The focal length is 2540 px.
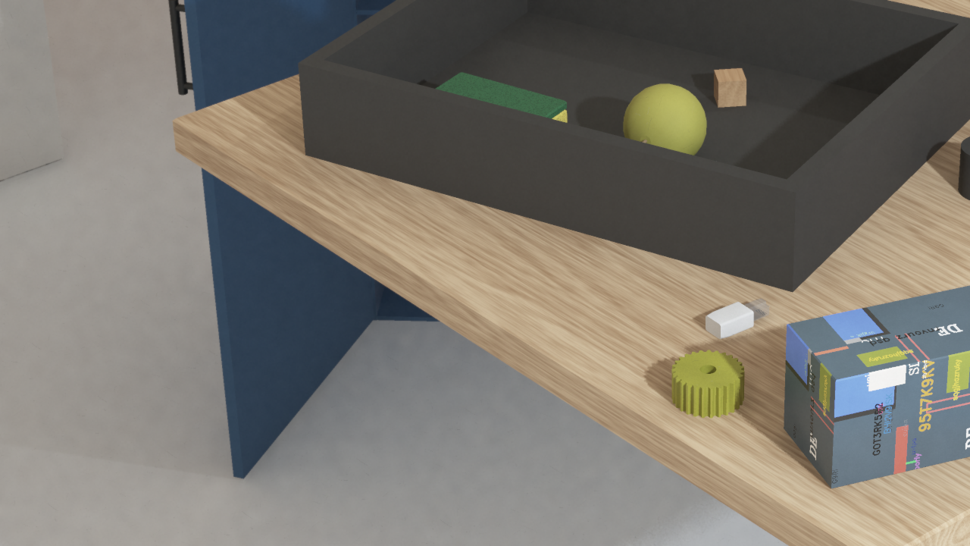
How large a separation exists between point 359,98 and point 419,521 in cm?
125.4

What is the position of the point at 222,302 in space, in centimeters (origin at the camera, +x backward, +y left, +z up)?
(-295.7, 30.6, -3.4)

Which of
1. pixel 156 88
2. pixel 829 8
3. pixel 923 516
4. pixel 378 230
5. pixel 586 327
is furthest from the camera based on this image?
pixel 156 88

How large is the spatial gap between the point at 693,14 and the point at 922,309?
529 mm

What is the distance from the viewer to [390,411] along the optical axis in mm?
3203

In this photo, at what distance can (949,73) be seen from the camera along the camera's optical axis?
1.822m

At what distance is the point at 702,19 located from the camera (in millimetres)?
1974

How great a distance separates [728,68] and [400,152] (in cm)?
29.8

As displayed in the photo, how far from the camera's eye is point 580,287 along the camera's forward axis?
1.691m

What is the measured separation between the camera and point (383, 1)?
3.186 metres

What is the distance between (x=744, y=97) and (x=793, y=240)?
0.271 m

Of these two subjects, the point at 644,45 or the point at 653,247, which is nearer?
the point at 653,247

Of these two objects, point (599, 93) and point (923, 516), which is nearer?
point (923, 516)

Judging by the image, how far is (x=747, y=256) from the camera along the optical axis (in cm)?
168.4

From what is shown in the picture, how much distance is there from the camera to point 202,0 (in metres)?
2.779

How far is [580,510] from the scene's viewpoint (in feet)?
9.857

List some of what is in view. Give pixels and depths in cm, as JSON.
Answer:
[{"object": "cube", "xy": [730, 87], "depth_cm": 189.9}, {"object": "plug", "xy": [735, 318], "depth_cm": 162.8}]

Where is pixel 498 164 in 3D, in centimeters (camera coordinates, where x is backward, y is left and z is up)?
(-177.0, -0.9, 7.5)
